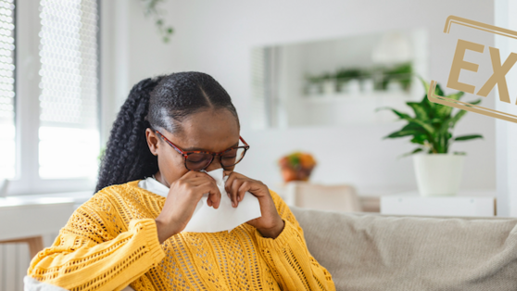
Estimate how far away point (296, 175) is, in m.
3.12
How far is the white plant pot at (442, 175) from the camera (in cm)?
183.8
